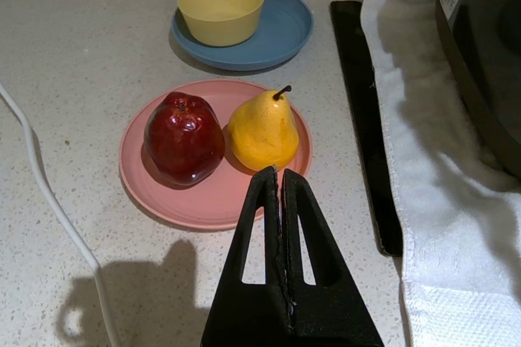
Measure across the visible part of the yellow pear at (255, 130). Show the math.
True span ≈ 6.5 cm
Edge pixels: (229, 135), (294, 125)
Apparent span = √((294 − 229)² + (135 − 125)²) = 66 px
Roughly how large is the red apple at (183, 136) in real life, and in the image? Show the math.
True span ≈ 7.8 cm
Edge pixels: (161, 102), (208, 175)
Apparent span = √((208 − 161)² + (175 − 102)²) = 87 px
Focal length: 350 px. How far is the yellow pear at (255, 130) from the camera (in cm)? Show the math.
Distance from the camera = focal length × true span ÷ apparent span = 350 × 6.5 ÷ 66 = 34.5 cm
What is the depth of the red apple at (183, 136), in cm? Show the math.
Distance from the camera = focal length × true span ÷ apparent span = 350 × 7.8 ÷ 87 = 31.4 cm
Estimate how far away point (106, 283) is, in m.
0.308
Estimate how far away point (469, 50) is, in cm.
36.1
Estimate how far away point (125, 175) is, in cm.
34.0
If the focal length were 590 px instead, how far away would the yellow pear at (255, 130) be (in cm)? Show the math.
Distance from the camera = focal length × true span ÷ apparent span = 590 × 6.5 ÷ 66 = 58.1 cm
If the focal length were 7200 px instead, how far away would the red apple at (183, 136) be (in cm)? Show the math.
Distance from the camera = focal length × true span ÷ apparent span = 7200 × 7.8 ÷ 87 = 645.5 cm
